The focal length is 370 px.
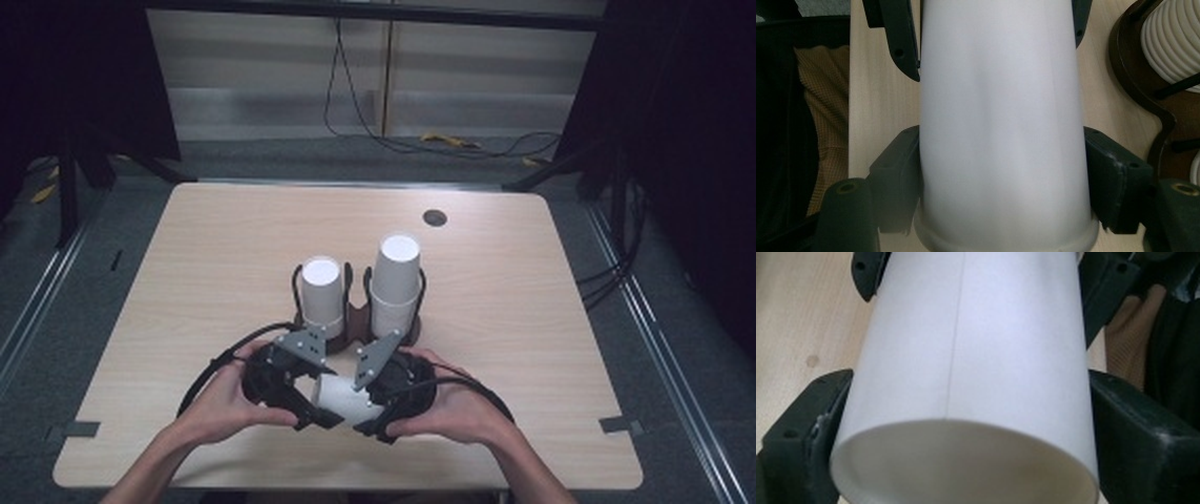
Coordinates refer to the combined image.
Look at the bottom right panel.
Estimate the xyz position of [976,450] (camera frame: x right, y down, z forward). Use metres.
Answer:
(-0.001, 0.012, 0.061)

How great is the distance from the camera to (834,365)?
167 millimetres

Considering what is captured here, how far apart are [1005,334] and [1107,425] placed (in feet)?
0.107

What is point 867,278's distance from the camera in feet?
0.361

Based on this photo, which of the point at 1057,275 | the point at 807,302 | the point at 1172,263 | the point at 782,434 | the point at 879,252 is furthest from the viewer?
the point at 1172,263

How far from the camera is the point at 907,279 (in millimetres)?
76

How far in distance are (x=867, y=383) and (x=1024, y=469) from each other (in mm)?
32

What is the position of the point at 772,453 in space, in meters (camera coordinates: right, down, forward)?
(-0.036, 0.013, 0.061)

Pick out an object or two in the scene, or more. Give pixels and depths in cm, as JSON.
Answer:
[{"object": "cup", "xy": [969, 372], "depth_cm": 6.1}]

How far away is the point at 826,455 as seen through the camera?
0.070 meters

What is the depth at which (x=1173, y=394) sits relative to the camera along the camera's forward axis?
0.277 m

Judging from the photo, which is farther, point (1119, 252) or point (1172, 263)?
point (1172, 263)

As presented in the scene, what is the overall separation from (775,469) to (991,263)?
0.056 m

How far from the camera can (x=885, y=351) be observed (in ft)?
0.221

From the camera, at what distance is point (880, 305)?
77 mm

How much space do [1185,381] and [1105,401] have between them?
9.06 inches

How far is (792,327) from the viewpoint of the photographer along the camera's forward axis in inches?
6.61

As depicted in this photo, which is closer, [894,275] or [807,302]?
[894,275]
